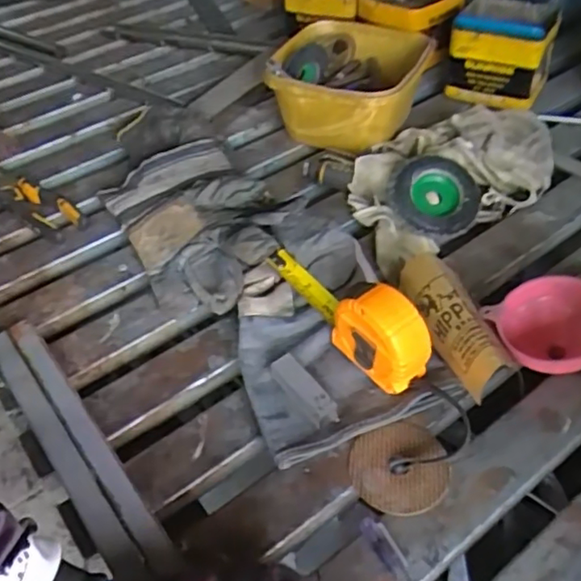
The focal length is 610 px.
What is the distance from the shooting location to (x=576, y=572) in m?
0.39

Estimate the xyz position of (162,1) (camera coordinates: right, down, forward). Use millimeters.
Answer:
(-229, -517, 1098)

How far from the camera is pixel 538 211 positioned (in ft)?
2.07

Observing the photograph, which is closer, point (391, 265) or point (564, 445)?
point (564, 445)

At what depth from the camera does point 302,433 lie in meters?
0.47

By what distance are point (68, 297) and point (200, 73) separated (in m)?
0.46

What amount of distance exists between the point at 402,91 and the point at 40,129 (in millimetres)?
489

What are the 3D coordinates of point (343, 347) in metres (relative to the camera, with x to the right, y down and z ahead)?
(0.045, 0.048, 0.520)

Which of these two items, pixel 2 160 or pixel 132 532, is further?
pixel 2 160

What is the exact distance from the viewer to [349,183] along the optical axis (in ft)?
2.16

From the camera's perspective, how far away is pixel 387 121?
68.1 centimetres

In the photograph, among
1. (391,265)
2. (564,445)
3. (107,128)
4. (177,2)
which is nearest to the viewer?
(564,445)

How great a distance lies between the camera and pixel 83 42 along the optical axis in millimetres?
986

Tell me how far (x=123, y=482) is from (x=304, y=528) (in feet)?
0.44

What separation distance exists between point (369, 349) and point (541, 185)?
1.018 ft

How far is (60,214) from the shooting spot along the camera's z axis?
683mm

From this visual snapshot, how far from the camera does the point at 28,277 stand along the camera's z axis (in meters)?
0.63

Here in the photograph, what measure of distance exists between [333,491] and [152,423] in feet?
0.54

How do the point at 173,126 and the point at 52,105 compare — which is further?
the point at 52,105

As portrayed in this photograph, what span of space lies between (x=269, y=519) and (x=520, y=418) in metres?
0.21

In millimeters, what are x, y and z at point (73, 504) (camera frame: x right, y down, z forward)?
(-154, 152, 436)

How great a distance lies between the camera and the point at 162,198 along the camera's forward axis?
0.67 metres

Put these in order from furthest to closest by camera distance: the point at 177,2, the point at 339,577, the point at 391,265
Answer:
the point at 177,2 → the point at 391,265 → the point at 339,577
